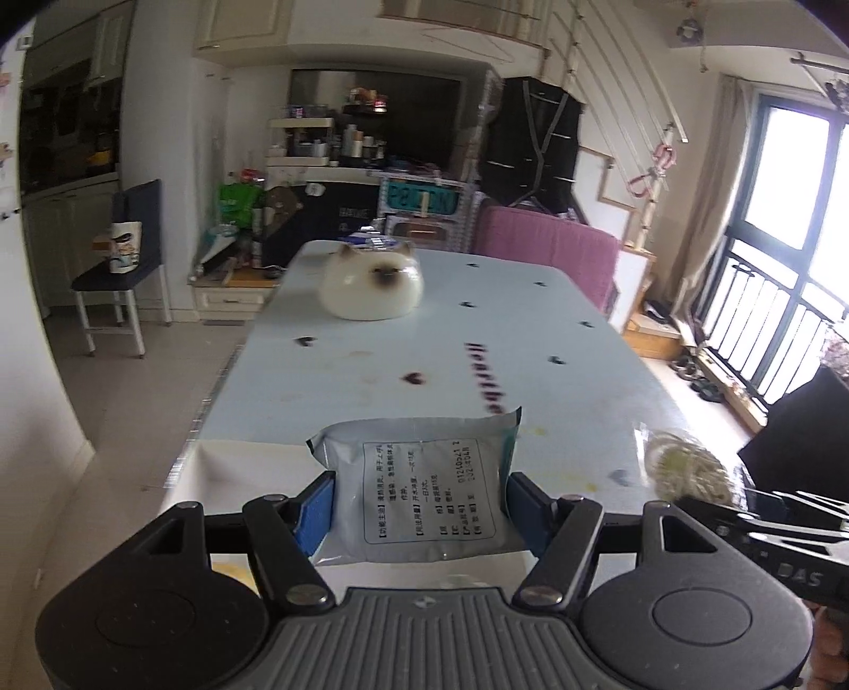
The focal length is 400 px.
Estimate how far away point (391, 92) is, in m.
1.732
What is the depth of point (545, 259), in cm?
176.3
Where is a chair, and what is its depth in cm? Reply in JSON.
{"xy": [97, 279], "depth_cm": 132.3}
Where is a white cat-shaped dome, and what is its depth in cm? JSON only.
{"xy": [371, 286], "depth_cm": 59.7}
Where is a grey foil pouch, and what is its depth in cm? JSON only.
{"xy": [418, 488], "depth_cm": 14.1}
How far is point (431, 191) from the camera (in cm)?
171.9
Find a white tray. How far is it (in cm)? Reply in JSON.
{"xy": [254, 467], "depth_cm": 32.4}
